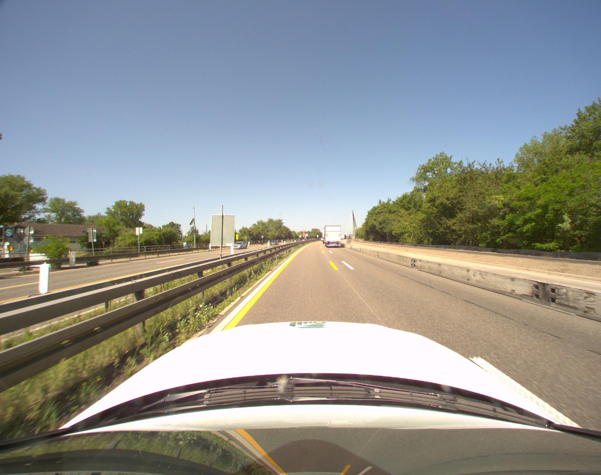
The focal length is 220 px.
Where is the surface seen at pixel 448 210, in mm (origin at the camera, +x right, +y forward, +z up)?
(16410, 25718, 2881)

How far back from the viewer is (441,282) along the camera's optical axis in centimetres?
730

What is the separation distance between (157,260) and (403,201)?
181 feet

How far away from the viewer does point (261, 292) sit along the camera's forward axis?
627 cm

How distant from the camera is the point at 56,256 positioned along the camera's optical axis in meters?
15.8

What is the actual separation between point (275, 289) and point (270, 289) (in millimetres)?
191

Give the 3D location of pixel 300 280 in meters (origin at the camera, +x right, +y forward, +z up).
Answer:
(-0.15, 7.96, -1.55)

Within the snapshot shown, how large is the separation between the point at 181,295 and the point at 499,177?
84.4ft

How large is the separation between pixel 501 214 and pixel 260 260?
20.1m

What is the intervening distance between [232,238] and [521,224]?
22574 mm

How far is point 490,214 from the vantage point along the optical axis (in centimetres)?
1965

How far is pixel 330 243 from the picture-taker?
3364 cm

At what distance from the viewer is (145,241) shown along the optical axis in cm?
3008

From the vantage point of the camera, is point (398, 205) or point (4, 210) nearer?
point (4, 210)

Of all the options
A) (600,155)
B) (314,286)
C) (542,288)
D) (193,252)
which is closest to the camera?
(542,288)

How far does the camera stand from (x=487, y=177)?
66.0ft

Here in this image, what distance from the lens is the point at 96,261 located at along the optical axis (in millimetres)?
22385

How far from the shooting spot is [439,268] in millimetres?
8547

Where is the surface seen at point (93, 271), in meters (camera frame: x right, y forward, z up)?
(-13.81, 14.70, -2.30)

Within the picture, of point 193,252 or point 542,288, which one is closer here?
point 542,288

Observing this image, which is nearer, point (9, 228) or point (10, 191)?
point (9, 228)

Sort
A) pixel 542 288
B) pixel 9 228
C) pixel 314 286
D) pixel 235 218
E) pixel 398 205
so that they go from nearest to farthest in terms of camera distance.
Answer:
1. pixel 542 288
2. pixel 314 286
3. pixel 235 218
4. pixel 9 228
5. pixel 398 205

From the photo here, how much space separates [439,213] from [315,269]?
2350 centimetres
